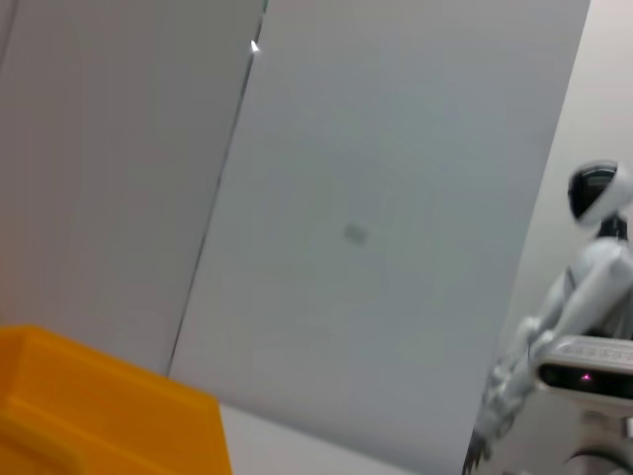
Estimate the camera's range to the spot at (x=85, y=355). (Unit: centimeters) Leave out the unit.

48.1

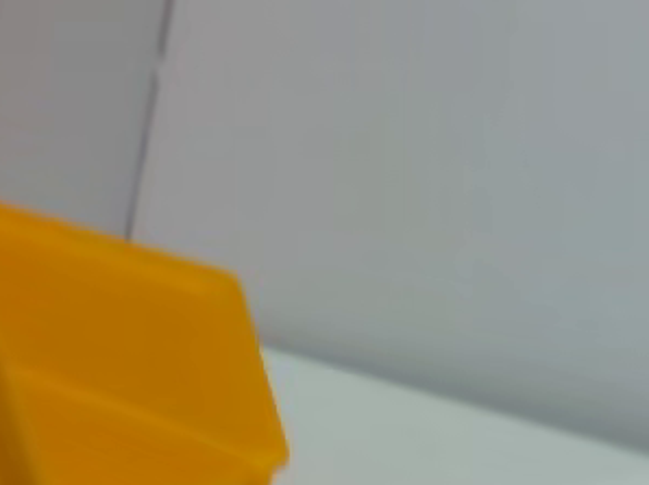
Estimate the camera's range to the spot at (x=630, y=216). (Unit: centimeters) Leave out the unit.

79.7

